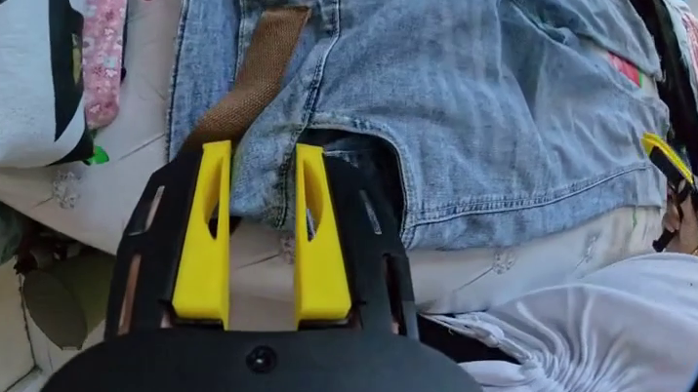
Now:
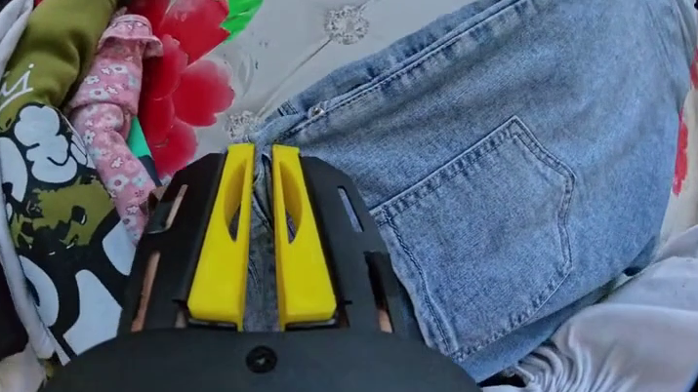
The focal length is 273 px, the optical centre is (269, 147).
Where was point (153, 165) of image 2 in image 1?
out of view
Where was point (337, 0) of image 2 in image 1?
out of view
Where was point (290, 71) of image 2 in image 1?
out of view
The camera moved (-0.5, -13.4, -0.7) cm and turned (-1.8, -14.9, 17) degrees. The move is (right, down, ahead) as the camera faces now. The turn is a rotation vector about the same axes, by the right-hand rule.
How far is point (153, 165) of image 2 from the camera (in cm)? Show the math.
In image 1: out of view, so can't triangulate
Depth ≈ 22.6 cm
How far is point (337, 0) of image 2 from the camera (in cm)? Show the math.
In image 1: out of view, so can't triangulate
Depth ≈ 19.2 cm
